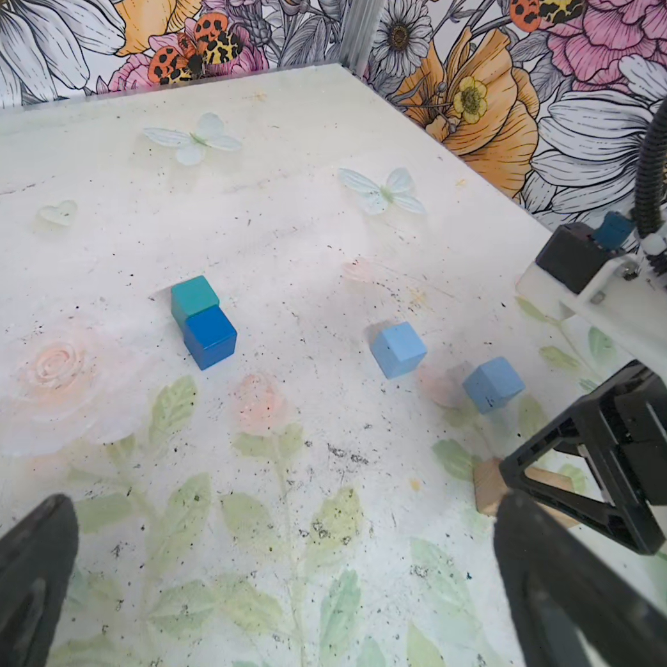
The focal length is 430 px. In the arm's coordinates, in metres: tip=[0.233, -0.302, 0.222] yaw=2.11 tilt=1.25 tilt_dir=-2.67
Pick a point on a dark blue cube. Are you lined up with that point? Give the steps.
Dark blue cube: at (210, 336)
Where the gripper would land, going straight down: (211, 647)
Offset right in the picture ≈ -0.024 m
Offset up in the picture ≈ 0.170 m
Picture right, in the arm's axes = (cos(yaw), sin(yaw)) = (cos(2.11), sin(2.11)) = (-0.513, 0.858)
Picture up, in the arm's axes = (-sin(yaw), cos(yaw)) = (-0.858, -0.513)
Move = offset right × picture right + offset up × picture up = -0.024 × (-0.513, 0.858) + 0.170 × (-0.858, -0.513) = (-0.134, -0.108) m
New position = tip + move = (0.233, -0.302) + (-0.134, -0.108) = (0.099, -0.410) m
Distance to move = √((-0.134)² + (-0.108)²) = 0.172 m
Lined up (within 0.02 m)? 0.172 ≥ 0.02, so no
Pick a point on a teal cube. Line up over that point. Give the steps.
Teal cube: at (194, 297)
Where the gripper would land, going straight down: (211, 647)
Offset right in the picture ≈ -0.041 m
Offset up in the picture ≈ 0.202 m
Picture right, in the arm's axes = (cos(yaw), sin(yaw)) = (cos(2.11), sin(2.11)) = (-0.513, 0.858)
Picture up, in the arm's axes = (-sin(yaw), cos(yaw)) = (-0.858, -0.513)
Move = offset right × picture right + offset up × picture up = -0.041 × (-0.513, 0.858) + 0.202 × (-0.858, -0.513) = (-0.152, -0.139) m
New position = tip + move = (0.233, -0.302) + (-0.152, -0.139) = (0.081, -0.441) m
Distance to move = √((-0.152)² + (-0.139)²) = 0.206 m
Lined up to begin with (within 0.02 m)? 0.206 ≥ 0.02, so no
